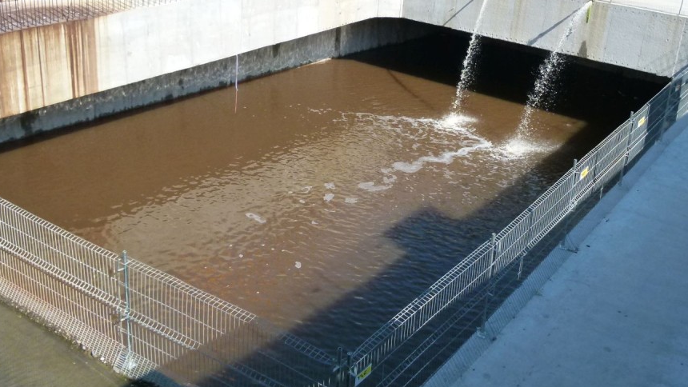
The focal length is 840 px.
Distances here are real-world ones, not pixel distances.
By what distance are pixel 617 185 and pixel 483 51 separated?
629 inches

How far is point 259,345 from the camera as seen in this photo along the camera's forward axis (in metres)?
10.8

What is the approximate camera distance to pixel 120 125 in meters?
19.6

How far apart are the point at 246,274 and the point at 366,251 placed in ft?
6.98

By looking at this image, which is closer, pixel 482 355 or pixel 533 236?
pixel 482 355

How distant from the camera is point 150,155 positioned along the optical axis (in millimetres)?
17981

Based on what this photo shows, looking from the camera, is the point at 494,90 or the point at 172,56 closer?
the point at 172,56

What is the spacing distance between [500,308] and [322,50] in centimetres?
1721

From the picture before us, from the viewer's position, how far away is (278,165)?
58.5ft

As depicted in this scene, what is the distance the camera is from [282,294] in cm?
1295

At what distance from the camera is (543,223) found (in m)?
11.9

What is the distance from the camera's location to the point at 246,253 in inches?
555

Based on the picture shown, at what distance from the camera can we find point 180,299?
11905mm

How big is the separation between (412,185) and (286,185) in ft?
8.37

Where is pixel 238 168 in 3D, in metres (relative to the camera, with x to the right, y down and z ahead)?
(-2.19, -0.53, 17.53)

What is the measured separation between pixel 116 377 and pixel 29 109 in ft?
23.5

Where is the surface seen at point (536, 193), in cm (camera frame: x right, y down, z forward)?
(397, 1, 1703)

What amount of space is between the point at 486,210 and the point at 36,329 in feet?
27.9

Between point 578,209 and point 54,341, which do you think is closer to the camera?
point 54,341

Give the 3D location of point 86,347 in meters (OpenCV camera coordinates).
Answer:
(-3.22, 1.93, 10.75)

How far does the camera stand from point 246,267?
13.7 meters

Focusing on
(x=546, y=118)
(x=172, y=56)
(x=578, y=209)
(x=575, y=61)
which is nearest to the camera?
(x=578, y=209)

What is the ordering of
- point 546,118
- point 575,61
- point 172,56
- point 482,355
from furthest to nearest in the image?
point 575,61, point 546,118, point 172,56, point 482,355
